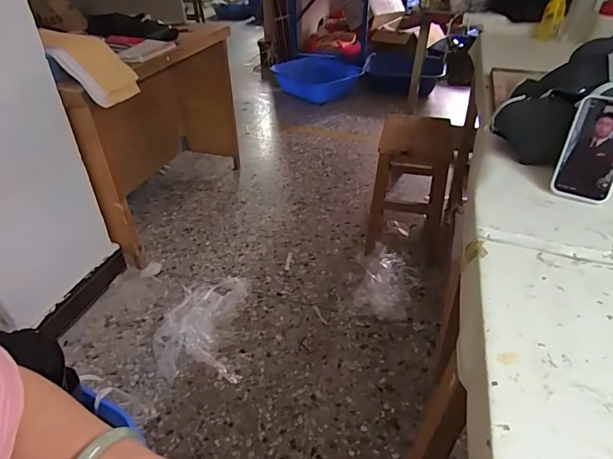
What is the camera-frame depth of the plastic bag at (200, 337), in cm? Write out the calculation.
Edge pixels: (231, 276), (231, 383)
Actual size parallel to the image plane ~ 33.7 cm
Apparent size = 383 - 276 = 107 px
Focal length ~ 420 px
Distance = focal length * actual size / apparent size = 420 * 33.7 / 107 = 132.3 cm
